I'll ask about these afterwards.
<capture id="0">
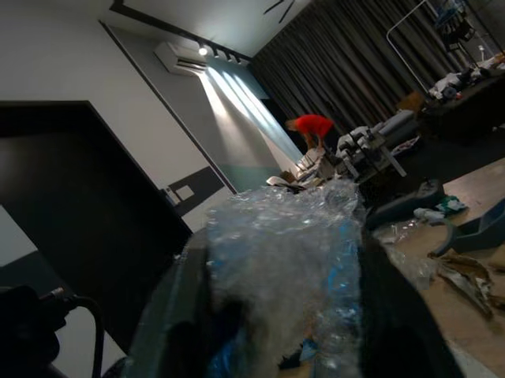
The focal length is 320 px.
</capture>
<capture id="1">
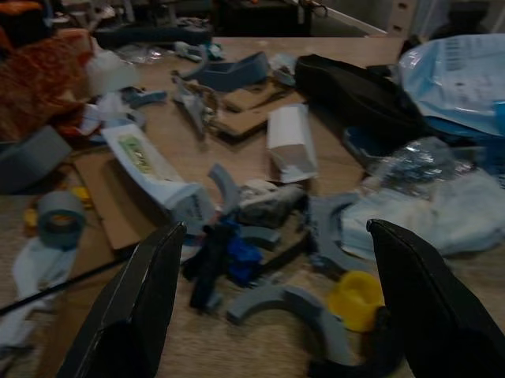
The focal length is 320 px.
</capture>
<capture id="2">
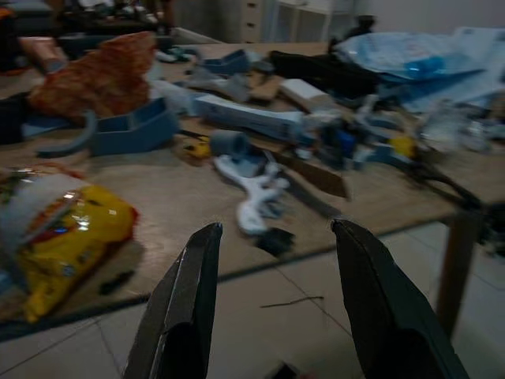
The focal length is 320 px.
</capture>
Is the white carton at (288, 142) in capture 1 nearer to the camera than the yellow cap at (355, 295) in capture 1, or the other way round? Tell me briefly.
Should be the yellow cap.
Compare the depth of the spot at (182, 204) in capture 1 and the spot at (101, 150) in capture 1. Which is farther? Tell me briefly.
The spot at (101, 150) in capture 1, it's more distant.
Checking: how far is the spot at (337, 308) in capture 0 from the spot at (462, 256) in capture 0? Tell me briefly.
Around 0.429 m.
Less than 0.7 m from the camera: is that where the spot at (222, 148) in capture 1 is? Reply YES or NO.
YES
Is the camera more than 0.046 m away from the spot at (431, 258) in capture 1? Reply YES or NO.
YES
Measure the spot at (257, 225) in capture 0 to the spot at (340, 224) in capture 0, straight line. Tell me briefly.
0.021 m or so.
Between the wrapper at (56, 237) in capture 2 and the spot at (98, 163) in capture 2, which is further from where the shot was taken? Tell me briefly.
Probably the spot at (98, 163) in capture 2.
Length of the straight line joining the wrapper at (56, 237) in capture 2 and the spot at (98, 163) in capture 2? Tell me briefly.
I get 0.128 m.
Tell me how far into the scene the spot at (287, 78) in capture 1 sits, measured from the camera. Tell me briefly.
Looks like 0.396 m.
